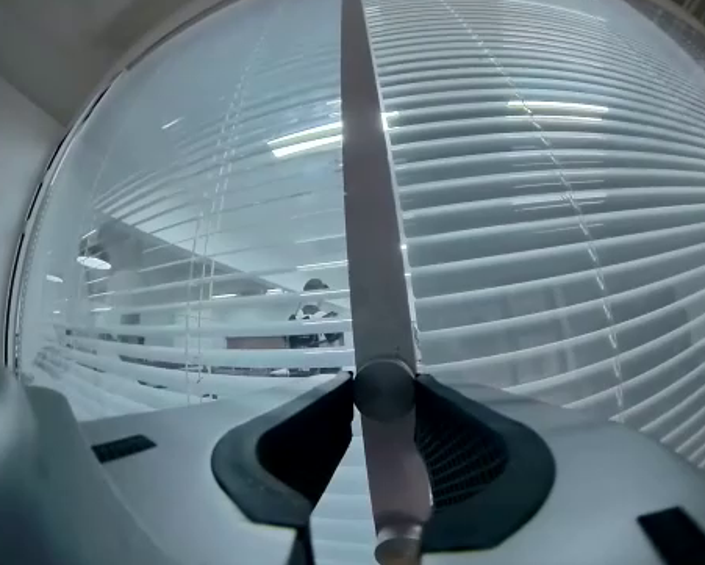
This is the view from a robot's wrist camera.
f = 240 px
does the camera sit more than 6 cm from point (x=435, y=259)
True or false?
true

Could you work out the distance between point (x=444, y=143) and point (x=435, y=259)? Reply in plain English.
Roughly 9.3 cm.

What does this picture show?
It shows a gripper's jaws on either side of an upright bar, with a window and blinds behind it.

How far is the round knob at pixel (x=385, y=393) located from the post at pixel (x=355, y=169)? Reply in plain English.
approx 13.7 cm

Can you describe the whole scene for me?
A gripper with two dark jaws is held up to a flat, narrow upright bar in front of a window with pale horizontal blinds. Bright ceiling lights show in the glass, along with a person in the background. The wide camera view makes the blinds look curved.

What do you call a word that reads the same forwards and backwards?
It is called a palindrome.

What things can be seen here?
There are a gripper's dark jaws, an upright bar with round fittings, window blinds, bright lights and a person in the background.

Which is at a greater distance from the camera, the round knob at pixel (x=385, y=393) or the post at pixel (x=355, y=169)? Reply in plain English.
The post, I'd say.

